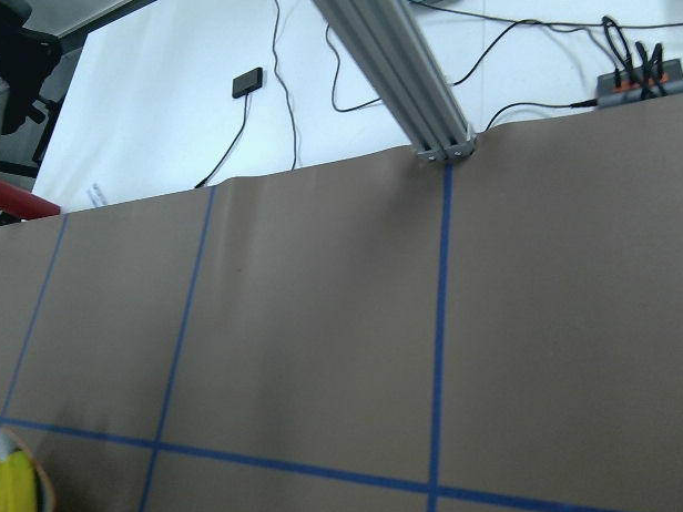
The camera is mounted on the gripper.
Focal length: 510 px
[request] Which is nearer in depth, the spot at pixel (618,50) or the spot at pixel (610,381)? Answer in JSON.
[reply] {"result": "spot at pixel (610,381)"}
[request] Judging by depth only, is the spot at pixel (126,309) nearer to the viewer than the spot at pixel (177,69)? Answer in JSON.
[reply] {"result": true}
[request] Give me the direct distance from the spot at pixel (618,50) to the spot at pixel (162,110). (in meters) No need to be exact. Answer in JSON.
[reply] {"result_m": 0.87}
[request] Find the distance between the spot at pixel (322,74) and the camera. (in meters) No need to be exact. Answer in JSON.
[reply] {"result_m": 0.93}
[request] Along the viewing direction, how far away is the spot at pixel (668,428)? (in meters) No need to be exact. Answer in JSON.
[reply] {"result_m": 0.43}
